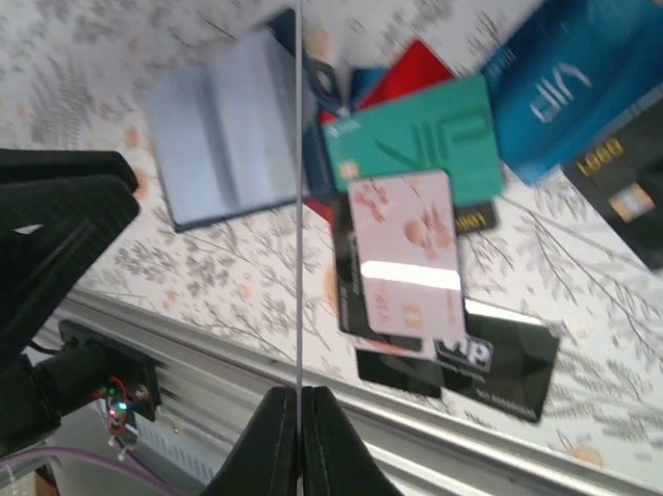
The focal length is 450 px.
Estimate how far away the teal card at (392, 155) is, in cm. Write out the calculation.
True size ≈ 8.3 cm
Edge pixels: (333, 167), (494, 135)
Apparent size = √((494 - 333)² + (167 - 135)²) = 164 px
Distance from the camera = focal length · true size / apparent size = 450 · 8.3 / 164 = 22.8 cm
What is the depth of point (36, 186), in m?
0.131
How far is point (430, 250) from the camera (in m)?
0.221
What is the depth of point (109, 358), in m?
0.474
